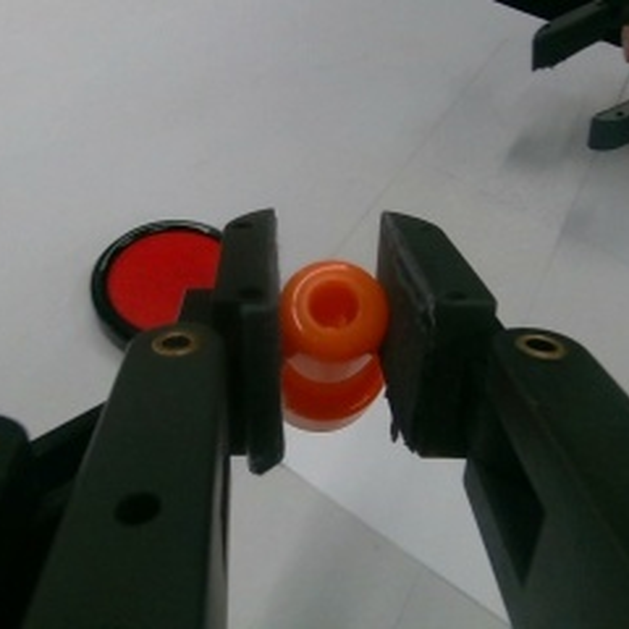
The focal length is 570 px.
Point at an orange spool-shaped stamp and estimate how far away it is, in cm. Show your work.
Position in the image: (331, 294)
Opposite edges: (334, 263), (334, 428)
Apparent size = 428 − 263 = 165 px
True size ≈ 3.2 cm
Depth = focal length × true size ÷ apparent size = 570 × 3.2 ÷ 165 = 11.1 cm
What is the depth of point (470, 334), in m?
0.083
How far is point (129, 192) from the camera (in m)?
0.276
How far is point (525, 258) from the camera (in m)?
0.288
